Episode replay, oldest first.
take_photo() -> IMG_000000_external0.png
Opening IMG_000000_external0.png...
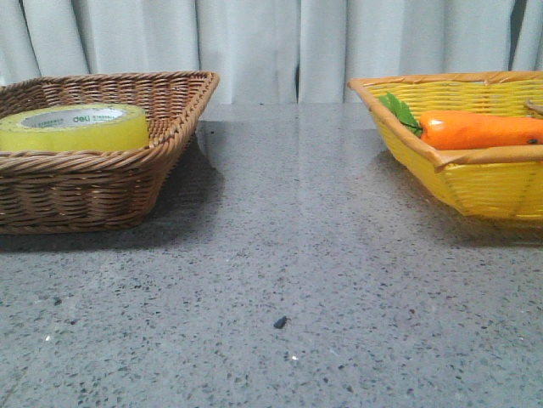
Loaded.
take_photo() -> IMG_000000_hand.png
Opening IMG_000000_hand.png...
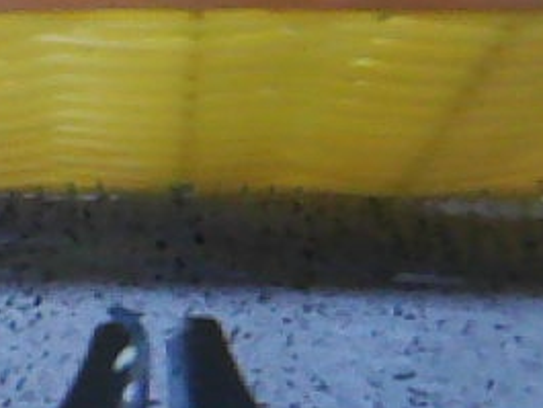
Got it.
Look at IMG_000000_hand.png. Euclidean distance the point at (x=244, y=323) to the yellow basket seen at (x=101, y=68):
0.059 meters
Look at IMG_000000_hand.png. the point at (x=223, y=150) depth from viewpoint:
0.160 meters
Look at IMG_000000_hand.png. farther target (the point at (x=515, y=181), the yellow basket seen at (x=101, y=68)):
the point at (x=515, y=181)
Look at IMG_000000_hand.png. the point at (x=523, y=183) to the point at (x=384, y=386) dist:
0.043 meters
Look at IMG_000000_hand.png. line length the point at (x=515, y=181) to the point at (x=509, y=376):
0.032 meters
